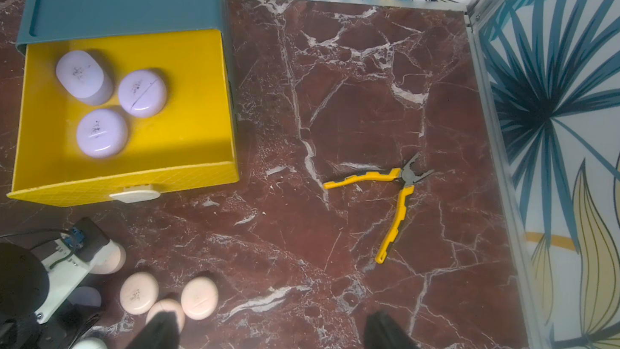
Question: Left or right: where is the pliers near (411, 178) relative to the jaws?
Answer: right

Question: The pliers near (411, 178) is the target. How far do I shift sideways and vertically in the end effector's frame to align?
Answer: right: 21.8 centimeters and down: 13.4 centimeters

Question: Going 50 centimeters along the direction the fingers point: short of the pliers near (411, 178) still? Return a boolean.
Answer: false

